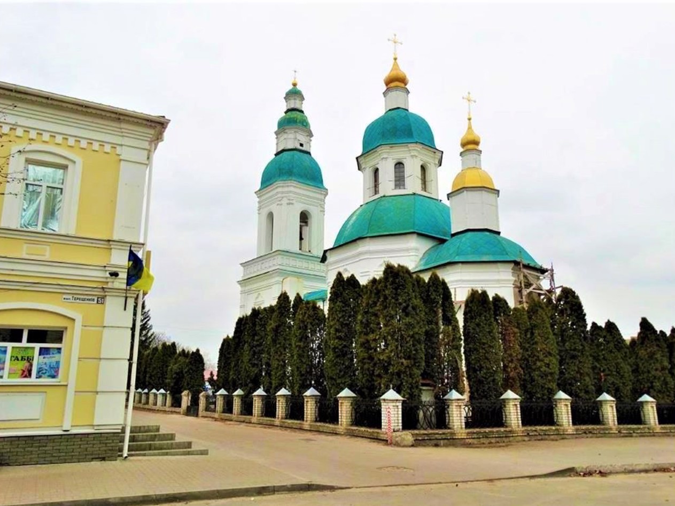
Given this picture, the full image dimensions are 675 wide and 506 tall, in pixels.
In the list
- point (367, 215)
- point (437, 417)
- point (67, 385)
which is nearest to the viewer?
point (67, 385)

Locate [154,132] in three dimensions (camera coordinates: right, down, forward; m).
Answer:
(-3.81, -2.51, 11.26)

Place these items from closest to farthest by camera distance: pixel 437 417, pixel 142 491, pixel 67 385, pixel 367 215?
pixel 142 491 → pixel 67 385 → pixel 437 417 → pixel 367 215

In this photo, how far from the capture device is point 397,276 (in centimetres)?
1700

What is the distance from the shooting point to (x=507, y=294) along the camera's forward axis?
24448 millimetres

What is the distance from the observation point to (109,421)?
9698 millimetres

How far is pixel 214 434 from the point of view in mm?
16627

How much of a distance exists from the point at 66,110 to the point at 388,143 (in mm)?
24075

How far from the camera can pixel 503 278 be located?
80.9 ft

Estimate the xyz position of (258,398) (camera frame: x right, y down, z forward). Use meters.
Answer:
(-3.12, 5.80, 21.46)

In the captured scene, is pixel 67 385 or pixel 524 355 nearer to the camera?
pixel 67 385

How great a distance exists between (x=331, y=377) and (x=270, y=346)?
4.96 metres

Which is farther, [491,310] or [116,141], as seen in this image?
[491,310]

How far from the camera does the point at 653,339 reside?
21.7 metres

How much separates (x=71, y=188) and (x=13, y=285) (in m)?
2.07

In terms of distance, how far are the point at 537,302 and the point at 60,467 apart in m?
15.7

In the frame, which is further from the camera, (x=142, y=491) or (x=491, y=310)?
(x=491, y=310)

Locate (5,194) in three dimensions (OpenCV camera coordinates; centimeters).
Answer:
(-595, -104, 968)

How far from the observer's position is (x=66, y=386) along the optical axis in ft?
31.2

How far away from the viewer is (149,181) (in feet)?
36.8

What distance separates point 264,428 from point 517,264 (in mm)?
13487

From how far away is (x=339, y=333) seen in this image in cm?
1850

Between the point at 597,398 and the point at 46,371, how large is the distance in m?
17.0
